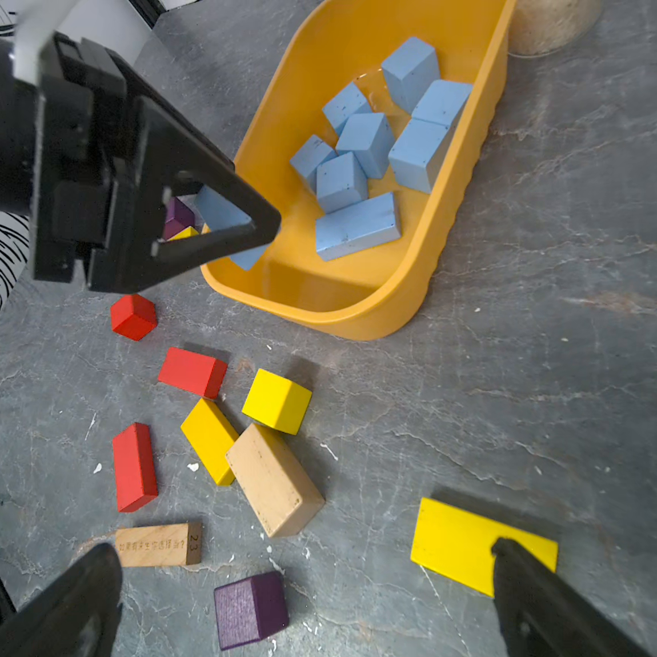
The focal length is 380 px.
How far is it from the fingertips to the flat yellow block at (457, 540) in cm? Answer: About 12.4 centimetres.
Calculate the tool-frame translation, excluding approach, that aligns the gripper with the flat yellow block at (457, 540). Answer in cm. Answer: Right: 7.3 centimetres and down: 7.6 centimetres.
